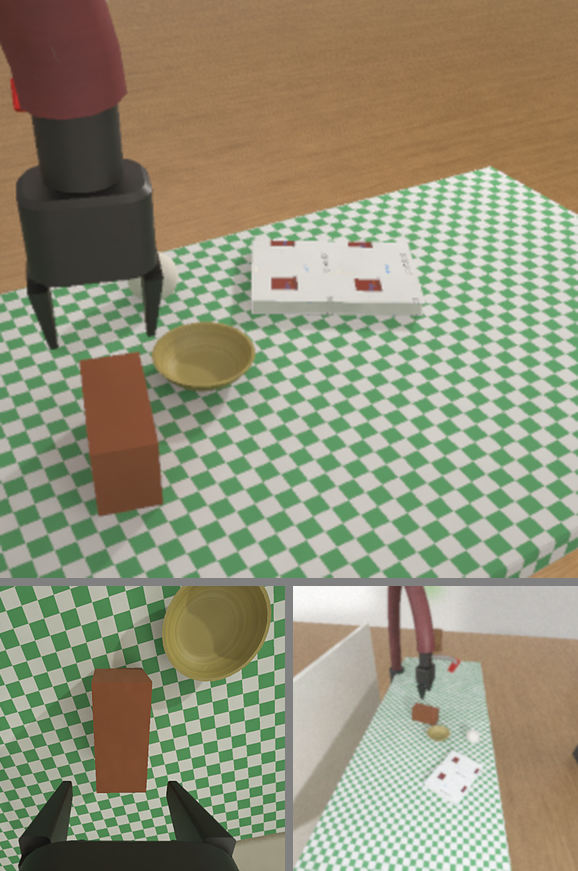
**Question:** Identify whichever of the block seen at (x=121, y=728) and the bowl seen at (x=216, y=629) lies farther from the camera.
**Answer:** The bowl.

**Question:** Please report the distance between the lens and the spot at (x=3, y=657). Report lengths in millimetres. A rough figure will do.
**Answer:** 223mm.

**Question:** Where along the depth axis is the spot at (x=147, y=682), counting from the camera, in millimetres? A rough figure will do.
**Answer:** 190mm.

